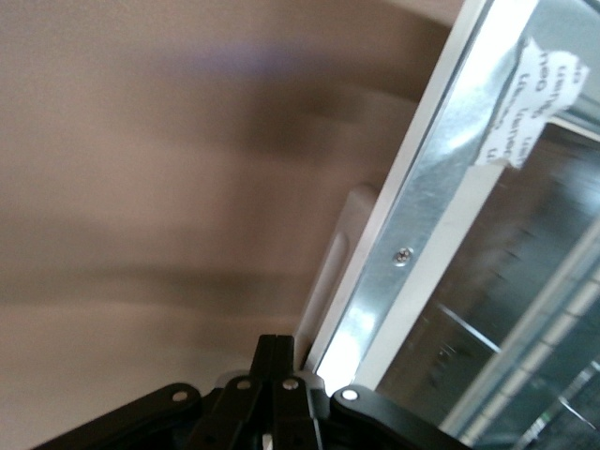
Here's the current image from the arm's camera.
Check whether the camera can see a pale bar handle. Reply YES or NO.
YES
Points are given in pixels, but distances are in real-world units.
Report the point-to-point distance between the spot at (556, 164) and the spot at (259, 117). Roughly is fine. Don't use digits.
fifteen centimetres
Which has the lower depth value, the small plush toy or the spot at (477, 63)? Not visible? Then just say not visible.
not visible
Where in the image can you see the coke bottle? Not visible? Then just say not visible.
not visible
